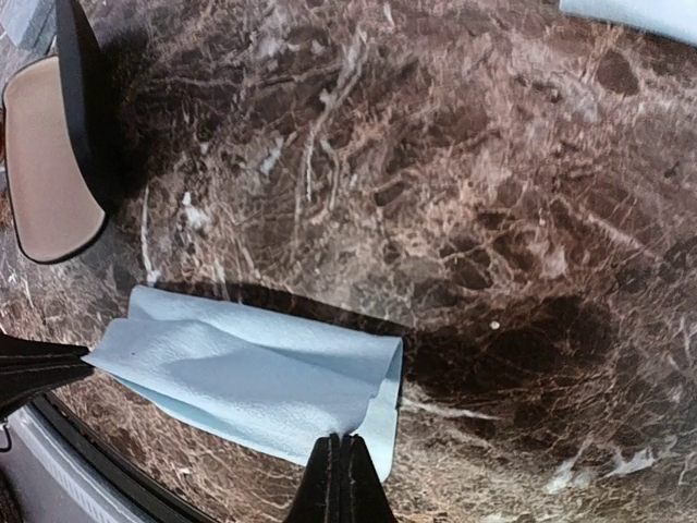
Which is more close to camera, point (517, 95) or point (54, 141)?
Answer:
point (517, 95)
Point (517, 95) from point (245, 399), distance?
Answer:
13.4 cm
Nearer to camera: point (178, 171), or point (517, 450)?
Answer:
point (517, 450)
